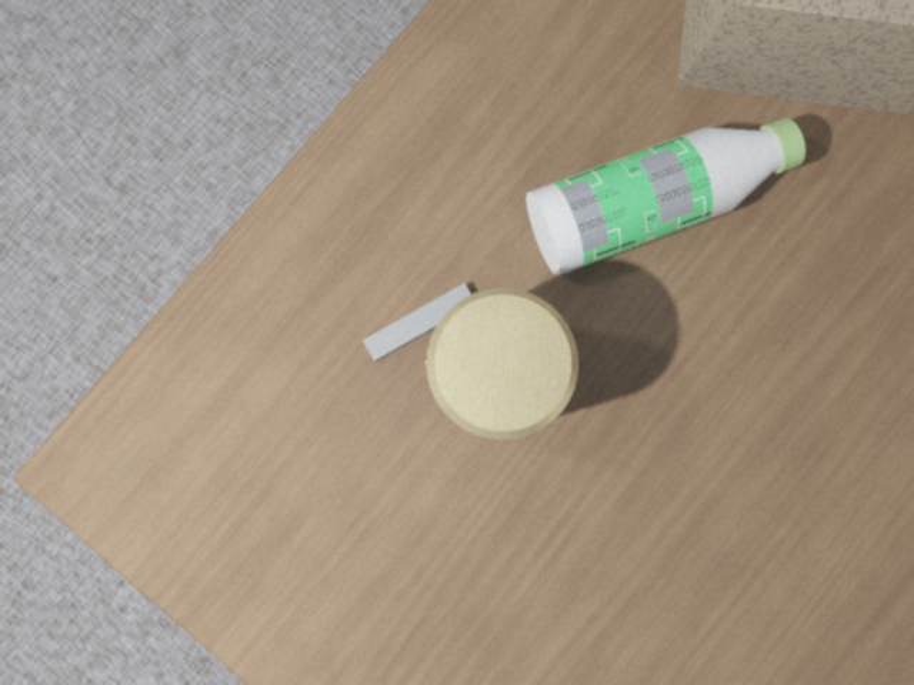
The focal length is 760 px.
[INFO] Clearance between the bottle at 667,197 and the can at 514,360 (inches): 1.3
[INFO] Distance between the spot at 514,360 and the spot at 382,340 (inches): 5.0
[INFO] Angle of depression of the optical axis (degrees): 85
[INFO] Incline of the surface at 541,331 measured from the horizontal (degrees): 0
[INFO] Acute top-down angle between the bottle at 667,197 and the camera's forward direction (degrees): 69
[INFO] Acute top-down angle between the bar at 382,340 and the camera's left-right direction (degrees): 30
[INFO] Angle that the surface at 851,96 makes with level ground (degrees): 90
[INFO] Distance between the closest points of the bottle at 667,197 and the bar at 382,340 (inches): 2.0
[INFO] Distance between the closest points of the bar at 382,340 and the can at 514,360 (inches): 0.2
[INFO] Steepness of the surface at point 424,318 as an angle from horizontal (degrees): 1
